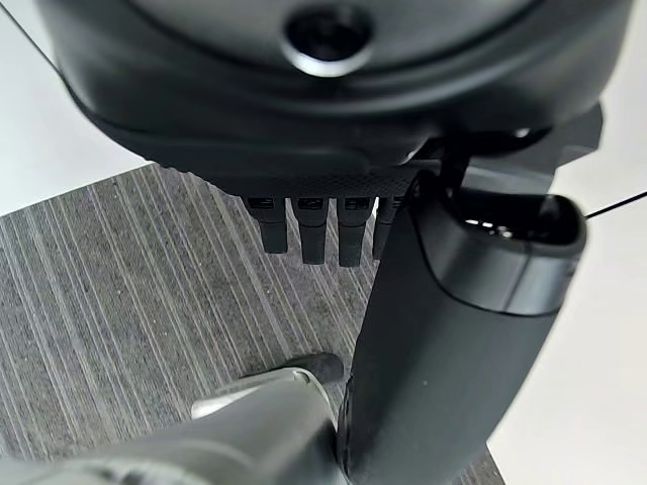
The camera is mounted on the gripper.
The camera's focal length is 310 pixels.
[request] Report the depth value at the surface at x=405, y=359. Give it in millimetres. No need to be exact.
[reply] I'd estimate 75 mm.
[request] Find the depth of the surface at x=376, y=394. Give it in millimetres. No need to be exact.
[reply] Its depth is about 86 mm.
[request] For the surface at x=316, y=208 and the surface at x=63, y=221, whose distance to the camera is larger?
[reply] That would be the surface at x=63, y=221.
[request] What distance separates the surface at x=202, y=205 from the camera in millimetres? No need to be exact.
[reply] It's roughly 546 mm from the lens.
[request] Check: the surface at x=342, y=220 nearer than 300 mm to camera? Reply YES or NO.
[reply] YES
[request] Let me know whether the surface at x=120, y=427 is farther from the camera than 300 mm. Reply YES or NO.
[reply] YES
